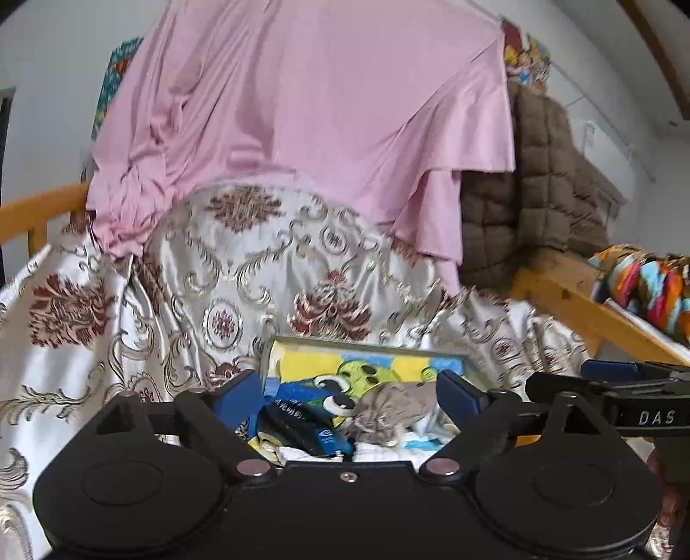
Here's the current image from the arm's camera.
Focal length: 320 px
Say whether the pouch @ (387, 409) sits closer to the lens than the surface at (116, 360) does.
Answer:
no
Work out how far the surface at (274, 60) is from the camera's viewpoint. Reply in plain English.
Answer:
From the viewpoint of this photo, the surface at (274, 60) is 0.777m away.
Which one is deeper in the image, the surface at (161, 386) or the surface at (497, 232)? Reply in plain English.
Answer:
Measured from the camera, the farther of the surface at (497, 232) and the surface at (161, 386) is the surface at (497, 232).
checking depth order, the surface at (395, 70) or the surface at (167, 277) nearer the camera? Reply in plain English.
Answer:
Comparing the surface at (395, 70) with the surface at (167, 277), the nearer to the camera is the surface at (167, 277).
